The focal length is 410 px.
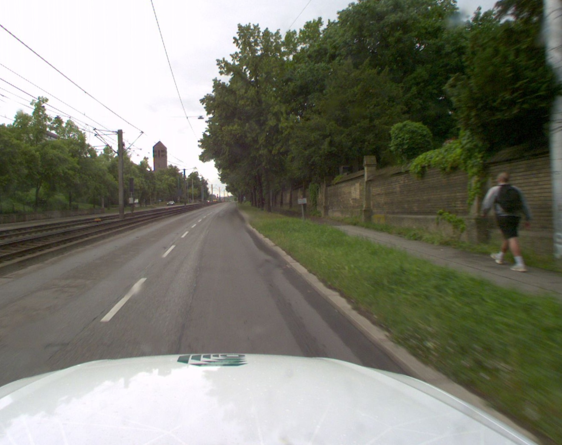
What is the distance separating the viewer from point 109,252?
455 inches

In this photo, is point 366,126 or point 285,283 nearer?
point 285,283

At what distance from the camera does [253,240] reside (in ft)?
50.2

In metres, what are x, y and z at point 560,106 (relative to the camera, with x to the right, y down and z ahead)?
(4.70, -2.01, 8.08)

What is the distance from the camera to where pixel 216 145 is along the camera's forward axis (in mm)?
35906

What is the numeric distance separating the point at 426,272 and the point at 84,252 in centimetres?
910

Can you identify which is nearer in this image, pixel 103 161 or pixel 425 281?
pixel 425 281

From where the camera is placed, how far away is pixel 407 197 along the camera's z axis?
15907mm

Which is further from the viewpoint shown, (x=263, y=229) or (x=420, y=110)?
(x=420, y=110)

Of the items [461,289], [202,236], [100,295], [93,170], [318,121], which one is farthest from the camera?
[93,170]

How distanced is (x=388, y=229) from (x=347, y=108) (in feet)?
42.7

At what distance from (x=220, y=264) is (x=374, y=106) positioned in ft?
69.9

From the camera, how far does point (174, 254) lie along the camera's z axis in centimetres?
1138

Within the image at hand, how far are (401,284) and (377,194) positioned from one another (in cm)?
1358

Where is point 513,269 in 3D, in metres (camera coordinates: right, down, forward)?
(3.95, 0.79, 8.23)

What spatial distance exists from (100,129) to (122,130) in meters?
1.80

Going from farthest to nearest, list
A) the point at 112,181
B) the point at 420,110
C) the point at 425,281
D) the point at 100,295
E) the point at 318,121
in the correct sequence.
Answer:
the point at 112,181
the point at 420,110
the point at 318,121
the point at 100,295
the point at 425,281

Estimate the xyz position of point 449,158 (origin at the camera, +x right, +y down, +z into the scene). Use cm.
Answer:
(449, -179, 1244)

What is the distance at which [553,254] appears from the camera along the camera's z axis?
8.46 meters

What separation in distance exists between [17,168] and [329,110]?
30384 mm

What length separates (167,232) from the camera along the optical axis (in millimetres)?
18972

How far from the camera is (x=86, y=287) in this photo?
697cm

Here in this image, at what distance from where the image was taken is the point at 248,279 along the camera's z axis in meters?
7.94
